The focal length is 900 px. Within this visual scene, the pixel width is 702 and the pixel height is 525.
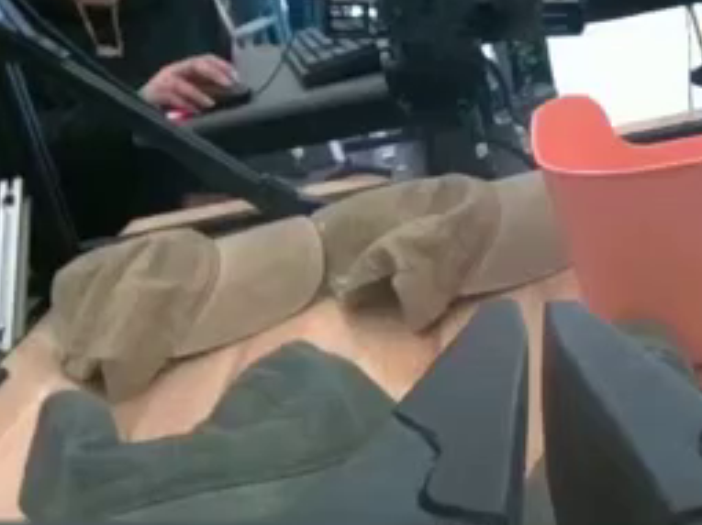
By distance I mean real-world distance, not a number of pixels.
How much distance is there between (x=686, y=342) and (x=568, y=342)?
0.362 metres

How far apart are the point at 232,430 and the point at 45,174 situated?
17.70 inches

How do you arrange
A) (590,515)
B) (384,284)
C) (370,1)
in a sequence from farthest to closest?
1. (384,284)
2. (370,1)
3. (590,515)

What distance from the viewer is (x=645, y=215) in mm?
394

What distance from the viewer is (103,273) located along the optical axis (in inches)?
26.35

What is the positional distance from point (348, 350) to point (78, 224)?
0.403 metres

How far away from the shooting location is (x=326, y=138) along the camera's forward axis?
3.562 ft

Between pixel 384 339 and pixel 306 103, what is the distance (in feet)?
1.815

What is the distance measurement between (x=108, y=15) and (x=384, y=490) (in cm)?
147.8

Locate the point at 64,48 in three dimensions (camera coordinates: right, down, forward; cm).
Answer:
(-24.3, -18.6, 78.5)

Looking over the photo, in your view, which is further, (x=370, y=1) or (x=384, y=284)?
(x=384, y=284)

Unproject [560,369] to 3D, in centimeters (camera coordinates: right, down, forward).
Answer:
(2.2, 1.1, 9.4)

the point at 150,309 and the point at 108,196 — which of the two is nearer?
the point at 150,309

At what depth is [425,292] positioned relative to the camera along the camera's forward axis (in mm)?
563

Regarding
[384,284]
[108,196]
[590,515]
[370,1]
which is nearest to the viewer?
[590,515]

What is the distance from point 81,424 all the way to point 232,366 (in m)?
0.155

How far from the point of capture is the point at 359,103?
3.488 feet

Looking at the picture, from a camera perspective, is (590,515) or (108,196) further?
(108,196)

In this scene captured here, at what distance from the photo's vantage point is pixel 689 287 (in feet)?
1.345

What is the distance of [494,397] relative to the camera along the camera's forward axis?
0.256 feet

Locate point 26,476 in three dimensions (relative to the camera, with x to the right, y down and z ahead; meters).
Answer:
(-0.164, 0.109, 0.488)

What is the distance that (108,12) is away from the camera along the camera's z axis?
4.691 feet

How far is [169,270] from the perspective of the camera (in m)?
0.641
